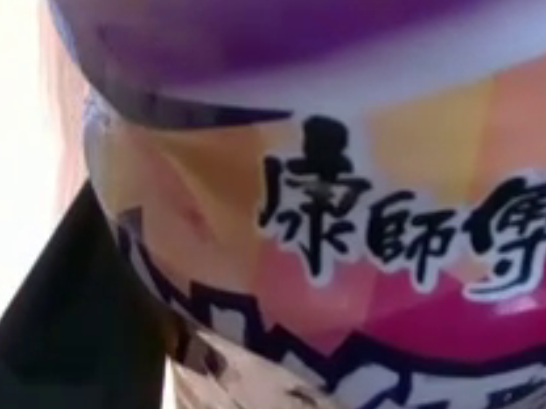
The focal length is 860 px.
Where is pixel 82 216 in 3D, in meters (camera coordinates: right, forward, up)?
(-0.022, 0.102, -0.001)

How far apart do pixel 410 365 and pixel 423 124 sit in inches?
0.94

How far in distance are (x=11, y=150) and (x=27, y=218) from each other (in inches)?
2.35

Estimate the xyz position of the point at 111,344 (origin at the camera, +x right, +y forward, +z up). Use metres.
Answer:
(-0.016, 0.088, -0.014)

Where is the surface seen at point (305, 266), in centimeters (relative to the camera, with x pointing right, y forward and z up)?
(0.3, 7.1, -0.5)

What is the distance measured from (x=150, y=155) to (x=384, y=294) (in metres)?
0.022

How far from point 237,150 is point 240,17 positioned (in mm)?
11

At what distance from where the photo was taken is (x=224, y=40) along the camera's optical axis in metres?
0.062

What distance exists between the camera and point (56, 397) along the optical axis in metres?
0.082

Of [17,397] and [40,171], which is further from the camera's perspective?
[40,171]

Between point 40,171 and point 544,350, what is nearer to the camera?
point 544,350

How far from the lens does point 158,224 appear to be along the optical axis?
0.250 feet

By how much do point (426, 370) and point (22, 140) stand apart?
0.709 m

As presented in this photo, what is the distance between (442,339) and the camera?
0.243 feet

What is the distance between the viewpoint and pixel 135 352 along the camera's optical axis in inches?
3.47

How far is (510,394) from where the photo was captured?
79 millimetres

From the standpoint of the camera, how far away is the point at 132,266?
0.086m

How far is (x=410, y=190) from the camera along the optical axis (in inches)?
2.59

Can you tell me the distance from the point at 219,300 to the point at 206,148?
0.016 meters

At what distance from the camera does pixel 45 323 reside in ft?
0.296
